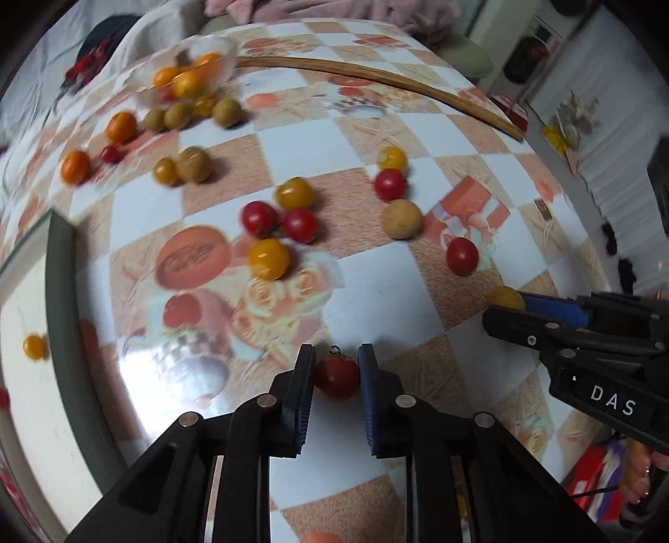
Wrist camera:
Which side of the round red tomato seen at <460, 253> would you tap to send it away from the middle of the picture, right or left? Answer: left
A person faces the camera. To push the yellow cherry tomato seen at <268, 257> toward the round red tomato seen at <460, 253>, which way should they slide it, their right or left? Answer: left
